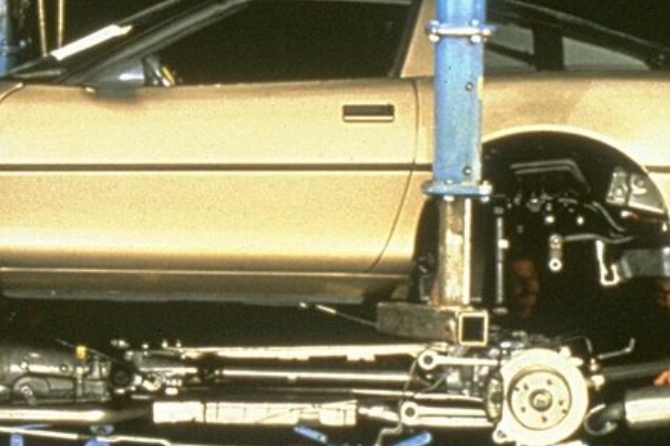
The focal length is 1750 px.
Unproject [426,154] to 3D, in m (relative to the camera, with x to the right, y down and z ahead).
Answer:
(0.31, -0.23, 5.99)

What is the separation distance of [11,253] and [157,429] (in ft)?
3.69

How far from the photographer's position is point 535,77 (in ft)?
20.2

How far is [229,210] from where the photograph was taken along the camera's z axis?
599cm

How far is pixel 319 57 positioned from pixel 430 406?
4.59 feet

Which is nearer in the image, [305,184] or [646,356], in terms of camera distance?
[305,184]

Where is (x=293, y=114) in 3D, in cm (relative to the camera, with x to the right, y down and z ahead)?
(-14, -38, 605)

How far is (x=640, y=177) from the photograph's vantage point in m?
6.19

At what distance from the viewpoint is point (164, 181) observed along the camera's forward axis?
19.7ft

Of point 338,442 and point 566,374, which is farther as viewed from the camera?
point 338,442

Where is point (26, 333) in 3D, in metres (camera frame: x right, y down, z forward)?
(-1.08, 0.39, 6.09)

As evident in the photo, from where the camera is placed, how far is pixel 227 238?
6.00 m

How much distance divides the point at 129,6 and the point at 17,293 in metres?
3.19

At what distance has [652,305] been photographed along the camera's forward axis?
7115 millimetres

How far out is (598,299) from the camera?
6787mm

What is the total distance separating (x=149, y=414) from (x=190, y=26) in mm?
1404

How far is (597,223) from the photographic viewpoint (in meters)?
6.46

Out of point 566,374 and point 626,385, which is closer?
point 566,374

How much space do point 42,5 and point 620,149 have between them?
343cm

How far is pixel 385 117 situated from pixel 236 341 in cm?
255

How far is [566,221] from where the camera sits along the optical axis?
6492mm
